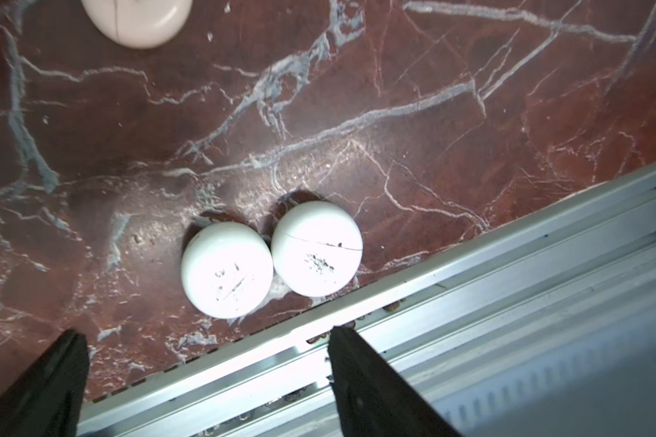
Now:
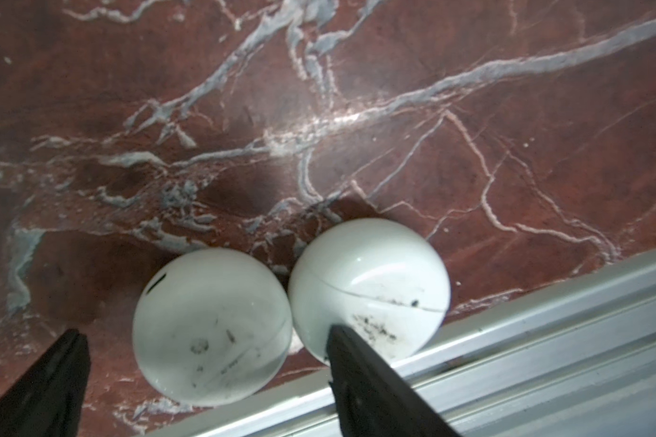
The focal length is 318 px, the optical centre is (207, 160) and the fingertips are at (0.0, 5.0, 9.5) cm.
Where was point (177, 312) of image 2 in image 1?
[206, 253]
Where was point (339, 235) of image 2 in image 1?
[295, 210]
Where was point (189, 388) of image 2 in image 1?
[214, 301]
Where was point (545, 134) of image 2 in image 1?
[414, 149]
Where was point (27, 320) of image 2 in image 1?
[117, 272]
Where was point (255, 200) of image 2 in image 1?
[247, 194]
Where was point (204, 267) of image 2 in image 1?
[219, 231]
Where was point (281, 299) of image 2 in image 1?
[266, 250]
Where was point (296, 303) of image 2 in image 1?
[275, 255]
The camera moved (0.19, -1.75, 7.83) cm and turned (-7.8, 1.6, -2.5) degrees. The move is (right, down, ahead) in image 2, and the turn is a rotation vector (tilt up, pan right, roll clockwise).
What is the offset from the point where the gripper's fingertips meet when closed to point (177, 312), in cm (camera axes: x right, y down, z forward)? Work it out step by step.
Same point in image 1: (206, 253)
Lens distortion: small
Corrected for the turn = (206, 253) rotated by (7.8, -1.6, 2.5) degrees = (194, 207)
Parallax in y = 207 - 312 = -105 px
Pixels from centre = 207 - 160 = 47 px
Depth = (focal length × move down - pixels from centre × move ahead) / parallax = (318 × (-1.75) - 47 × 7.83) / (-105) = (-556.5 - 368.01) / (-105) = -924.51 / (-105) = 8.8 cm
Right of the camera ≈ -0.8 cm
Down from the camera ≈ 3.9 cm
Offset = (right, down, depth) - fingertips = (-0.8, 3.9, 8.8) - (0.0, 5.0, 9.5) = (-0.8, -1.1, -0.7) cm
If I closed now, would that point be between the fingertips? maybe
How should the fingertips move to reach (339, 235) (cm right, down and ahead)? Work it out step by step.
Same point in image 1: (295, 210)
Lens distortion: small
Corrected for the turn = (295, 210) rotated by (7.8, -1.6, 2.5) degrees = (283, 170)
Parallax in y = 170 - 235 = -65 px
Pixels from centre = 170 - 160 = 10 px
Depth = (focal length × move down - pixels from centre × move ahead) / parallax = (318 × (-1.75) - 10 × 7.83) / (-65) = (-556.5 - 78.3) / (-65) = -634.8 / (-65) = 9.8 cm
Right of the camera = (x - centre x) × depth / focal length = (339 - 207) × 9.8 / 318 = 4.1 cm
Down from the camera = (y - centre y) × depth / focal length = (235 - 160) × 9.8 / 318 = 2.3 cm
Offset = (right, down, depth) - fingertips = (4.1, 2.3, 9.8) - (0.0, 5.0, 9.5) = (4.1, -2.7, 0.3) cm
If I closed now, would that point be between the fingertips? no
